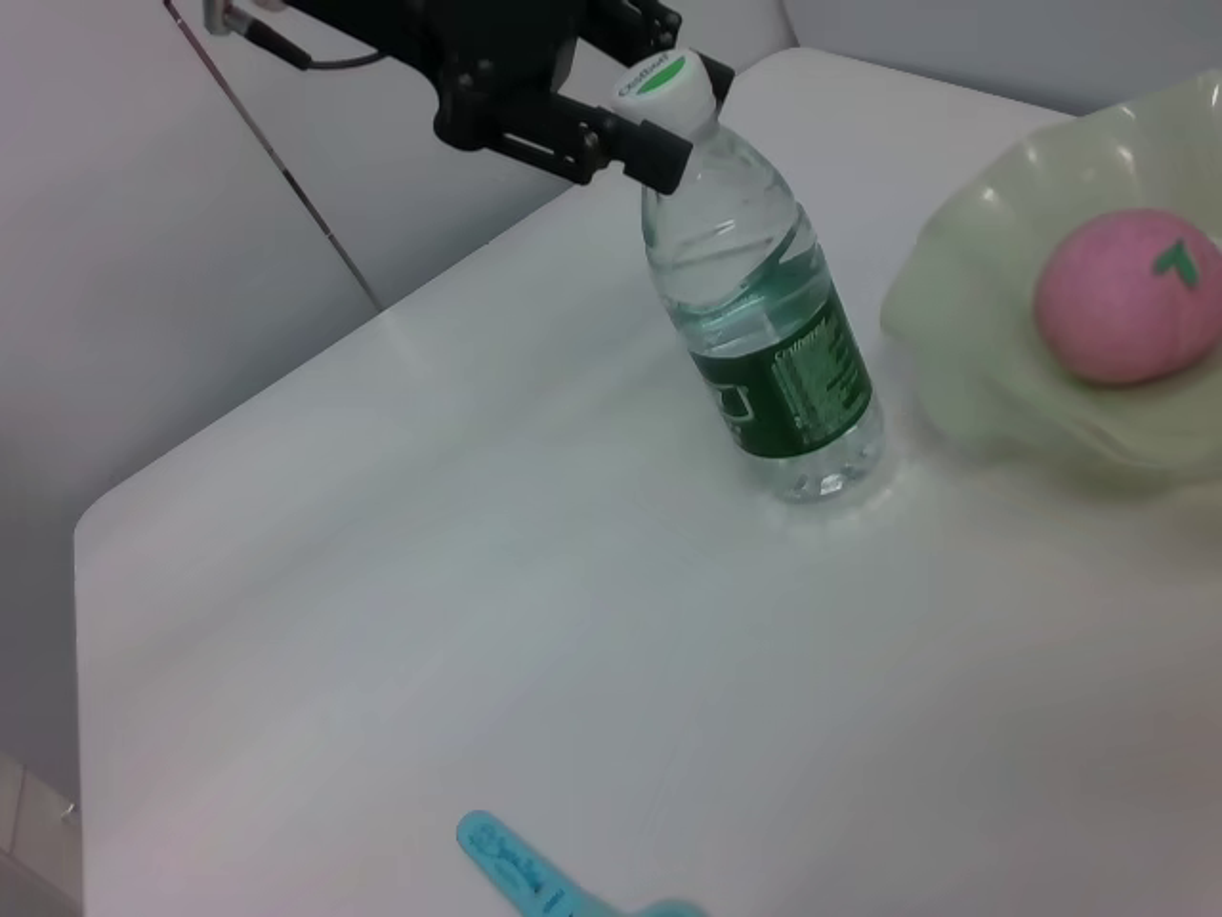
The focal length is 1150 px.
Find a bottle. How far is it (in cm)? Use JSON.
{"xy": [745, 285], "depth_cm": 40.0}
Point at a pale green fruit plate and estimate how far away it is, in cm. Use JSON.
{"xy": [990, 386], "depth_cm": 44.0}
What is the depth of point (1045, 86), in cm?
62.3
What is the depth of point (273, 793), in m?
0.489
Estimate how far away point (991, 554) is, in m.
0.417
